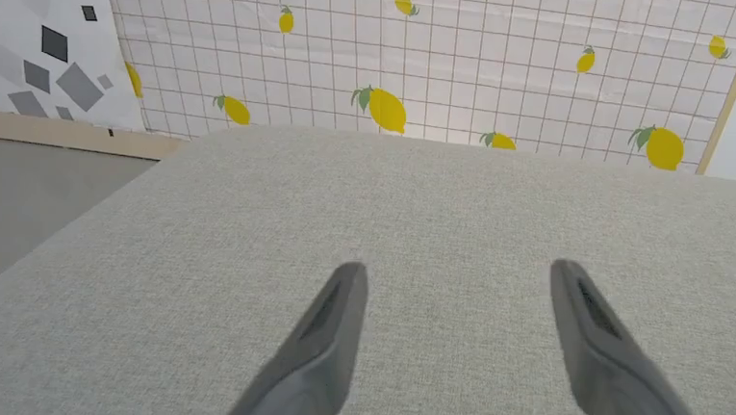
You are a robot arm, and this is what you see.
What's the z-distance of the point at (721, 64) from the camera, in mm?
807 mm
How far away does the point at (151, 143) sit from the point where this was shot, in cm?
123 cm
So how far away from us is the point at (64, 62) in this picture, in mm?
1166 mm
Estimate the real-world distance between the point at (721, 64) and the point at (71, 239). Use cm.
102 cm
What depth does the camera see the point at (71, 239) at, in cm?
36 cm
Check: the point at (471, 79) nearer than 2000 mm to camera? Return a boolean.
true
